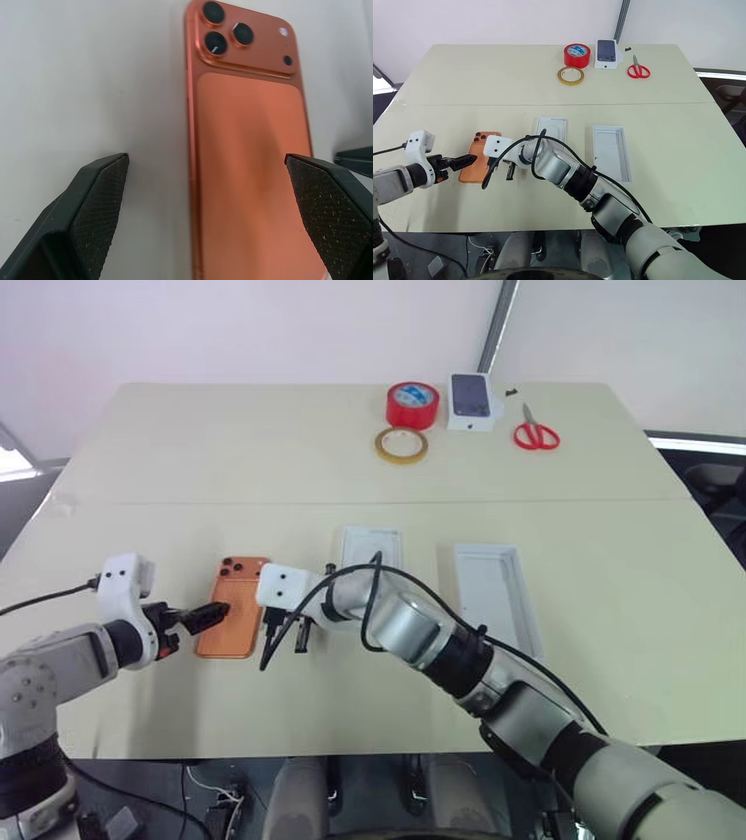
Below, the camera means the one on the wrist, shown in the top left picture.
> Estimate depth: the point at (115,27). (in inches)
4.3 inches
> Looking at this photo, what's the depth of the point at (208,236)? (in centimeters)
9.8 centimeters
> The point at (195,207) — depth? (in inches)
4.0 inches
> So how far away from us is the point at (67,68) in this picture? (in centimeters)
9.9 centimeters
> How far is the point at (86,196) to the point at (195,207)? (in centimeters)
5.1 centimeters
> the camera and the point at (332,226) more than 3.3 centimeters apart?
yes
